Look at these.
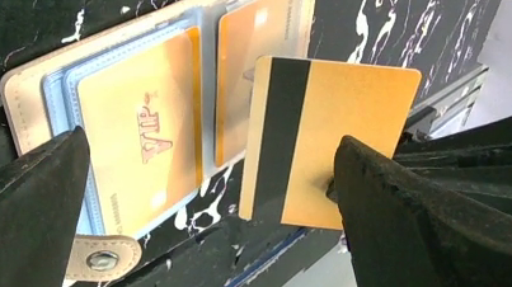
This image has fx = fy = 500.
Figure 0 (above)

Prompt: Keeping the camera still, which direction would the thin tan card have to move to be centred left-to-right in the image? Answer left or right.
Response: right

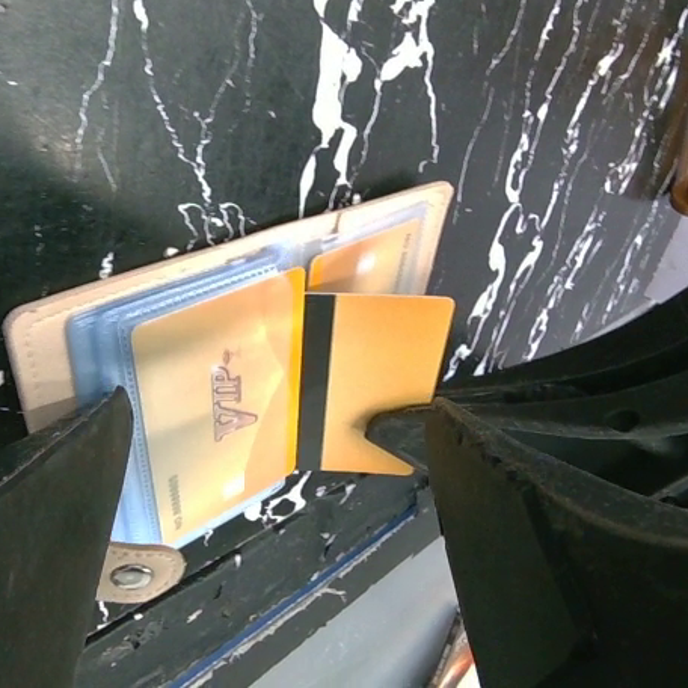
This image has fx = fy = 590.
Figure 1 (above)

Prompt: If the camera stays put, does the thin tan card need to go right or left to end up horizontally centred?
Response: right

